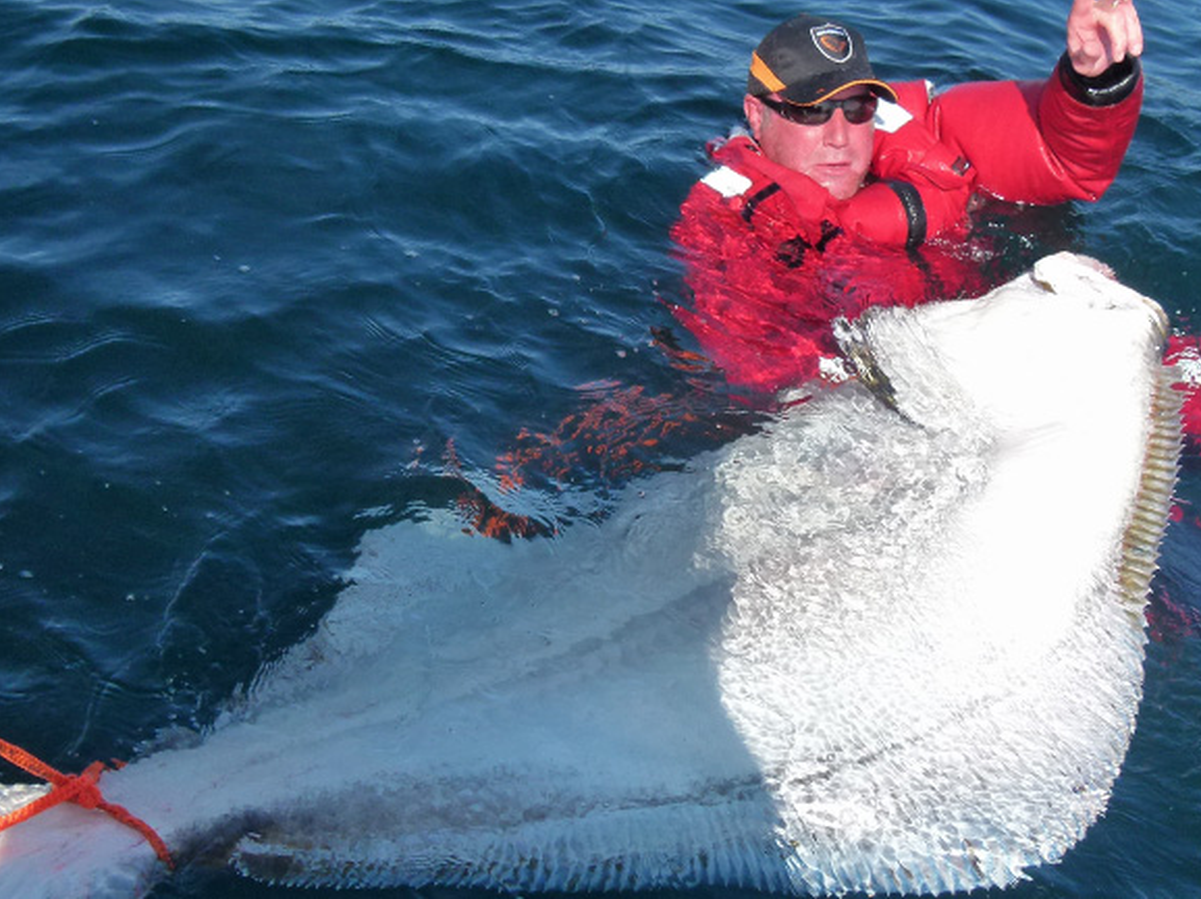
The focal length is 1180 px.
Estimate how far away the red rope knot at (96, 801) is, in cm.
294.7
